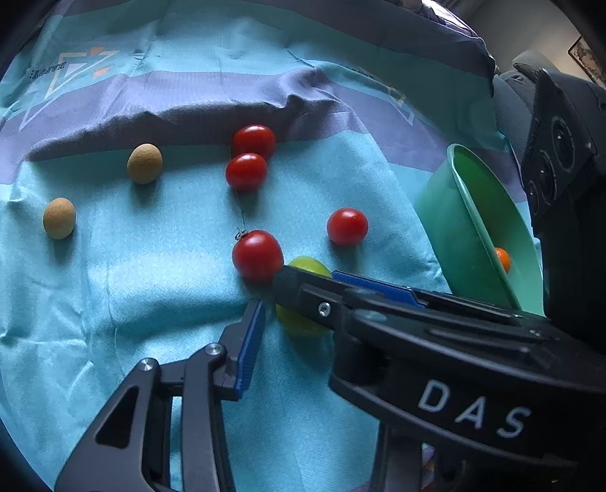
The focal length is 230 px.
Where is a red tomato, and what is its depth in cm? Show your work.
Location: (348, 224)
Edge pixels: (327, 226), (368, 226)
Apparent size = 368 - 327 = 41 px
Real size ≈ 2.7 cm
Distance from the camera = focal length · real size / apparent size = 230 · 2.7 / 41 = 15.1 cm
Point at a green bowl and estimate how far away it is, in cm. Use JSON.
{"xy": [466, 210], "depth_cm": 11.8}
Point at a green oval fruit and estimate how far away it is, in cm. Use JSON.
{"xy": [295, 325], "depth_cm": 10.6}
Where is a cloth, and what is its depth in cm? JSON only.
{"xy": [364, 91], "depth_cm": 31.0}
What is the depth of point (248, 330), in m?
0.089
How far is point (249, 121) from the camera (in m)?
0.157
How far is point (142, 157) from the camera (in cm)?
11.3
